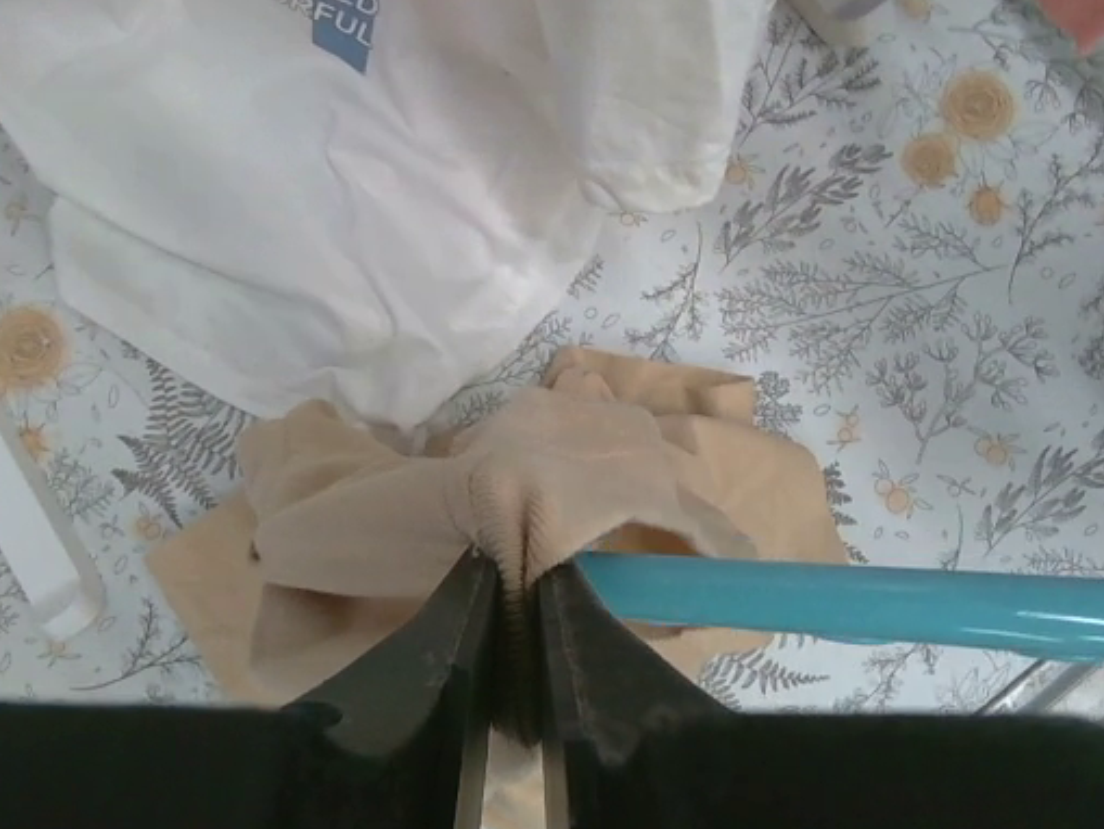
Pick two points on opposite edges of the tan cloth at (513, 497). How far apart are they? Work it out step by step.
Actual size: about 32.5 cm
Opposite edges: (162, 587), (768, 433)
Size in the image = sqrt((768 - 162)^2 + (587 - 433)^2) = 625 px
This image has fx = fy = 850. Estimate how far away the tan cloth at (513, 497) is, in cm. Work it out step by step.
Depth = focal length * actual size / size in the image = 850 * 32.5 / 625 = 44.2 cm
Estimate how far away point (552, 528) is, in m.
0.126
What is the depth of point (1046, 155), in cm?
45.3
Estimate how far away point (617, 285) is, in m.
0.453
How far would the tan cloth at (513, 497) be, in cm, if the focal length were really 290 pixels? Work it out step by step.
Depth = focal length * actual size / size in the image = 290 * 32.5 / 625 = 15.1 cm
